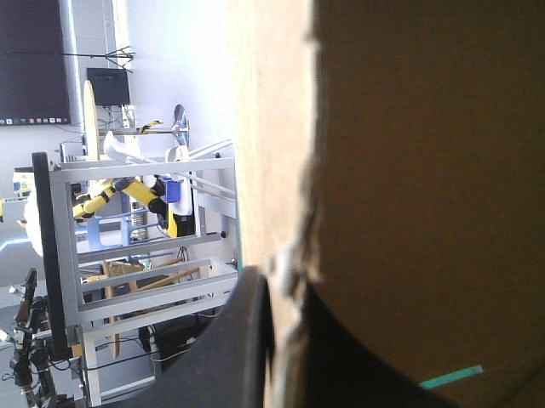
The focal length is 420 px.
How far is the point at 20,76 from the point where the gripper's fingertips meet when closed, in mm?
4836

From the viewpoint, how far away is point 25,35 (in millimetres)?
4139

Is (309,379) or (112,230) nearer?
(309,379)

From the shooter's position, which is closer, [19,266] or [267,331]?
[267,331]

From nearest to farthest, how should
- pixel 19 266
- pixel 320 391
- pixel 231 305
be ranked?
pixel 320 391 → pixel 231 305 → pixel 19 266

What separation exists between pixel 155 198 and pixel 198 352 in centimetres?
322.7

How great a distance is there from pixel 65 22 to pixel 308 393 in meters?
4.986

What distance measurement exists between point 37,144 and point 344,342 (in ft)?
15.939

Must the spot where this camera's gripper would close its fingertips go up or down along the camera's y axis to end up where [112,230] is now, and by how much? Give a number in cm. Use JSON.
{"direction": "down", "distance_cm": 40.5}

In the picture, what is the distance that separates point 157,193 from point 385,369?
10.660 ft

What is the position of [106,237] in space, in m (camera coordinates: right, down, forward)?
(-1.462, 0.494, 3.818)

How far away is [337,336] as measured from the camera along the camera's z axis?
0.258 feet

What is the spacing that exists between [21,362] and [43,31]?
10.838 ft

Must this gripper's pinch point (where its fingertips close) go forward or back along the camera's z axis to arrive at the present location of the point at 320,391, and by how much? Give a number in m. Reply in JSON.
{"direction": "back", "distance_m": 0.059}

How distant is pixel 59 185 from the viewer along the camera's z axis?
1.759 m

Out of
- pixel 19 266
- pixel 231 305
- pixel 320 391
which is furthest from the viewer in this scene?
pixel 19 266

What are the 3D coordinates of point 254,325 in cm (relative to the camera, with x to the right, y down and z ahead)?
(-0.3, 2.8, 8.3)

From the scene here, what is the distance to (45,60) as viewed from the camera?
4.251m

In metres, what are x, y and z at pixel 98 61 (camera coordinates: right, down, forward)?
(-1.802, -1.287, 4.483)

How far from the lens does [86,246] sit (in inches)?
142.51

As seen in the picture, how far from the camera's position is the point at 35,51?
13.767 ft

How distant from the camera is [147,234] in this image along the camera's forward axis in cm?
397.1

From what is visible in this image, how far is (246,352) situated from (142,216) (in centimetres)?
409.2

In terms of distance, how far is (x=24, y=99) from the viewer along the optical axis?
4205 millimetres

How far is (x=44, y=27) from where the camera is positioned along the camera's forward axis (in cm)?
421.0

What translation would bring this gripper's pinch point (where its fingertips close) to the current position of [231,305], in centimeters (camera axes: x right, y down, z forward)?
(-1.0, -0.5, -2.8)

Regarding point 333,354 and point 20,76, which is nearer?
point 333,354
